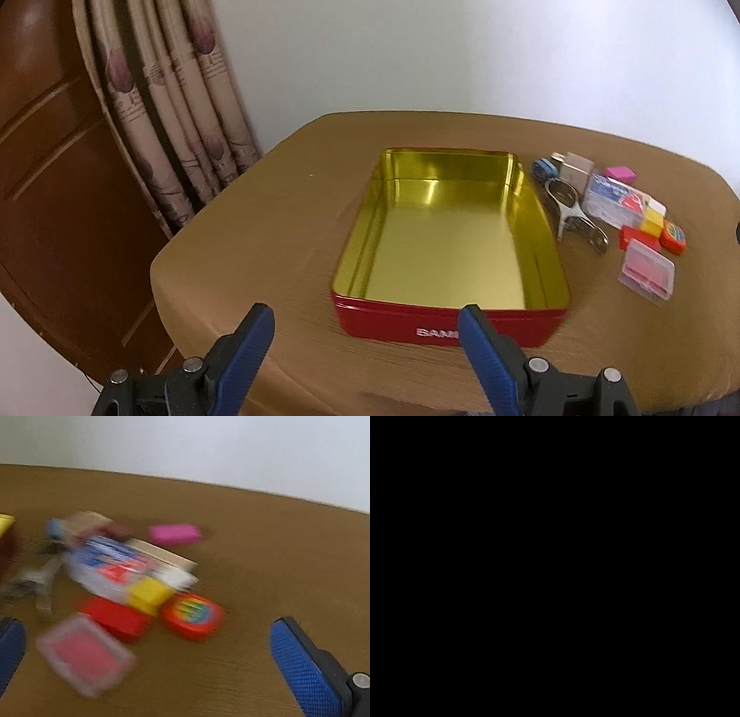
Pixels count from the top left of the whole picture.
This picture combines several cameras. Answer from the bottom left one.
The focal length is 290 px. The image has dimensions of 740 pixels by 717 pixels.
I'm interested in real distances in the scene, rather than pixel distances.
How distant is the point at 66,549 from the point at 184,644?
17.7 centimetres

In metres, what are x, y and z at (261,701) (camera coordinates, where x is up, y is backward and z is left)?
(-0.115, -0.222, -0.067)

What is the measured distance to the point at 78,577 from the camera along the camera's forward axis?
308 millimetres

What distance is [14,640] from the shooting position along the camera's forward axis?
3.53 inches

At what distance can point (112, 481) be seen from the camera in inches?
22.12

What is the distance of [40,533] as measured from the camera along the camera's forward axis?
397mm

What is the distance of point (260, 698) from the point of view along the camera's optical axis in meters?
0.225

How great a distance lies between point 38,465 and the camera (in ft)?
1.978

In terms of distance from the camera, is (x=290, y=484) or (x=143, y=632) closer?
(x=143, y=632)

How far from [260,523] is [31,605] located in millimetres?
353

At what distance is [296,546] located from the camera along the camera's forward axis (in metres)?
0.409

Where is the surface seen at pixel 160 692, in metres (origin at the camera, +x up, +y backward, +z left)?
(-0.105, -0.226, 0.017)

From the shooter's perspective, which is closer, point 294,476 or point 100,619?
point 100,619

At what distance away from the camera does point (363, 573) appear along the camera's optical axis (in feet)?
1.193

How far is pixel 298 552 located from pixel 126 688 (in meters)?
0.297

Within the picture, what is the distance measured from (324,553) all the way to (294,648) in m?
0.353

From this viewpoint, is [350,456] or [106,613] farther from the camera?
[350,456]
